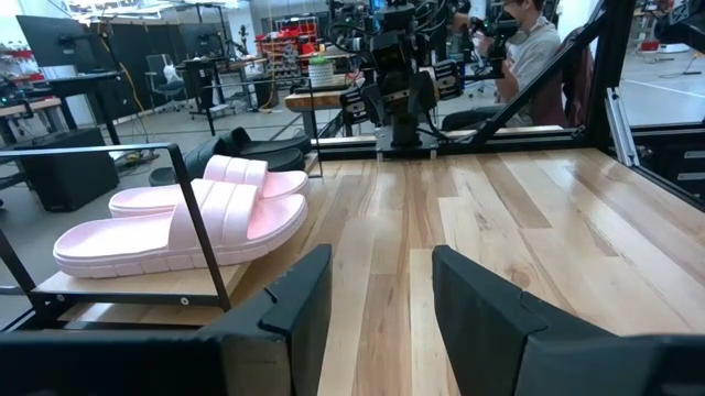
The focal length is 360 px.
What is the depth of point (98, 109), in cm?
394.3
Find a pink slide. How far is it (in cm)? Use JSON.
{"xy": [111, 248], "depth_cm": 34.3}
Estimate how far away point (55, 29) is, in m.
3.367
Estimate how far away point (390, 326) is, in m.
0.325
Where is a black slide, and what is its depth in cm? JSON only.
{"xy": [243, 147], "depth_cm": 64.6}
